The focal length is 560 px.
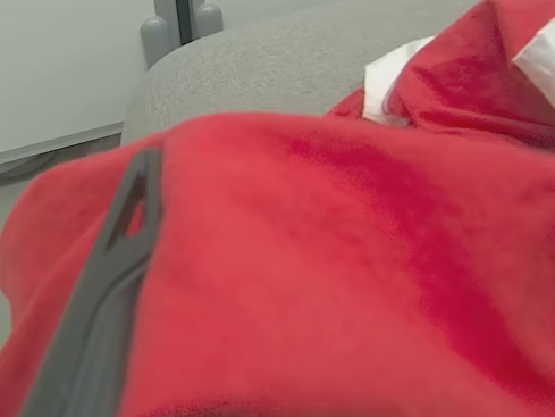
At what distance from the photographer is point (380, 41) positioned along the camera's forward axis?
0.428 meters

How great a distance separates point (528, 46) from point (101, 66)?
0.627 meters

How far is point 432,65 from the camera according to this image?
29.9 centimetres

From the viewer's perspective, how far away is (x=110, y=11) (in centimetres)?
70.7

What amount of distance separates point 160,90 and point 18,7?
14.07 inches

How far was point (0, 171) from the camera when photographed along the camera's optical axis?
858 mm

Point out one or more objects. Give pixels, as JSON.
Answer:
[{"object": "draped garment", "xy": [419, 300]}]

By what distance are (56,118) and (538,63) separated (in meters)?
0.694

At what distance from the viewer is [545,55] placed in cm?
25.4

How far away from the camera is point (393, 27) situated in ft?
1.462

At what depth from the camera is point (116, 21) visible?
719mm

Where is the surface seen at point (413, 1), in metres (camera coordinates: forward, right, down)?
(0.490, 0.118, -0.180)

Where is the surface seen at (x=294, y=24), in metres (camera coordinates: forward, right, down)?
(0.473, 0.015, -0.158)

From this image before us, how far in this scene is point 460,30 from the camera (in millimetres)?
294

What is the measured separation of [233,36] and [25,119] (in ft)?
1.455
